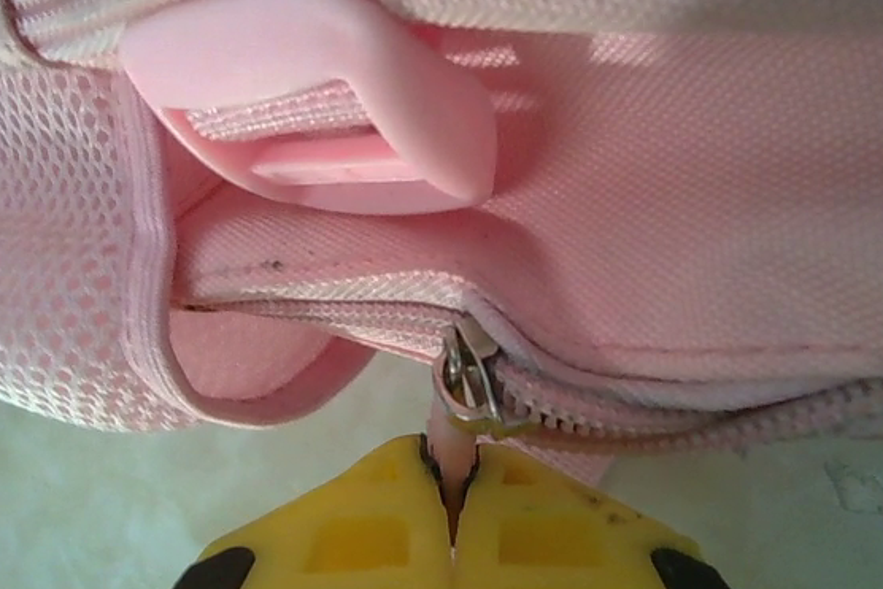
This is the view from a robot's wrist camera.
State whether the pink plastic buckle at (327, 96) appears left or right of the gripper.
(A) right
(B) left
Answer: B
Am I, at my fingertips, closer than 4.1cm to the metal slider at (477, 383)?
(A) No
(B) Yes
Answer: B
